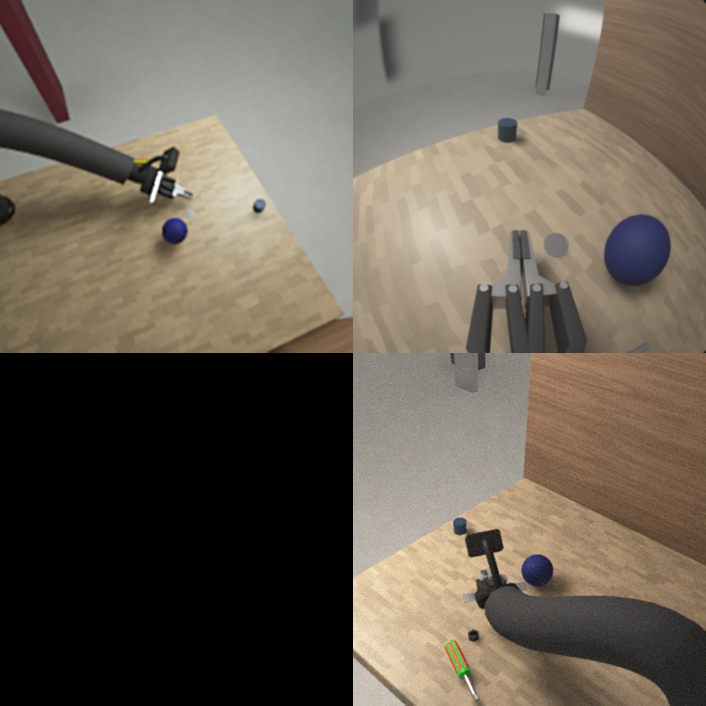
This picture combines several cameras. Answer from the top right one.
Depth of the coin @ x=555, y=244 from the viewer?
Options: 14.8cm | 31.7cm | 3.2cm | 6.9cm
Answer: 14.8cm
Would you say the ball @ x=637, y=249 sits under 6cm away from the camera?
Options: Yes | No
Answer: No
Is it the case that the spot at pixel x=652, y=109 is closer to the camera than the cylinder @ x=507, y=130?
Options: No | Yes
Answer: No
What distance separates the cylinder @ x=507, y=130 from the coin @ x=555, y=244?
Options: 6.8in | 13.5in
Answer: 6.8in
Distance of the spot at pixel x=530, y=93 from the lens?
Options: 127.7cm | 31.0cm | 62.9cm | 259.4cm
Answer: 259.4cm
